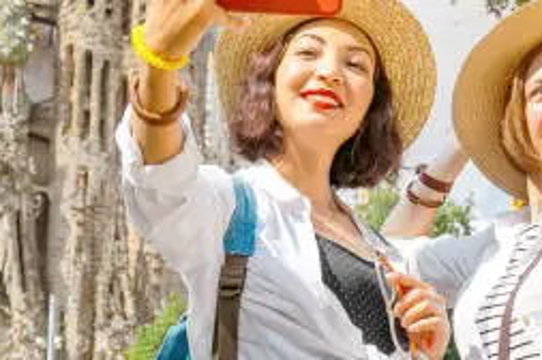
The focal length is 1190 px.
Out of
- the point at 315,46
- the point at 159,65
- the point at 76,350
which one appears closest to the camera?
the point at 159,65

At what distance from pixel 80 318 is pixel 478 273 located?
27.9 meters

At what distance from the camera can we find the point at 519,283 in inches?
102

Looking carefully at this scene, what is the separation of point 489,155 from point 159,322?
2026 centimetres

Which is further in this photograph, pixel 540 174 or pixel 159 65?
pixel 540 174

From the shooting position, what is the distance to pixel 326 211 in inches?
110

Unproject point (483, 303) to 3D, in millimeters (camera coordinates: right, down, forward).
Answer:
(474, 274, 2704)

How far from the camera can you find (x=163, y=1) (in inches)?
89.9

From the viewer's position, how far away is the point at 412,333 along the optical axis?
2525 mm

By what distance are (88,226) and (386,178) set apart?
28.5m

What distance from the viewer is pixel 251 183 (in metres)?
2.63

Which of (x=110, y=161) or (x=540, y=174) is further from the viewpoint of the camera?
(x=110, y=161)

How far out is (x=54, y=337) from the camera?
28.8 metres

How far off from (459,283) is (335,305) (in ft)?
2.06

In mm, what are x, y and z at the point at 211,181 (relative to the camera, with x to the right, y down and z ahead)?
(-123, 2, 2454)

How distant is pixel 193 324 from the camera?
2.38m

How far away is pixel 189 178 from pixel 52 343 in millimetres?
25778

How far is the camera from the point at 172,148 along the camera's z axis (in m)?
2.30

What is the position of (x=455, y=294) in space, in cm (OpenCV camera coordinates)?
(45, 28, 297)

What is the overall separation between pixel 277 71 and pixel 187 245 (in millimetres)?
638

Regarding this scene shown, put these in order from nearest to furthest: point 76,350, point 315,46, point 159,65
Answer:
point 159,65 → point 315,46 → point 76,350

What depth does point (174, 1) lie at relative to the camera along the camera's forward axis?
2.28 meters
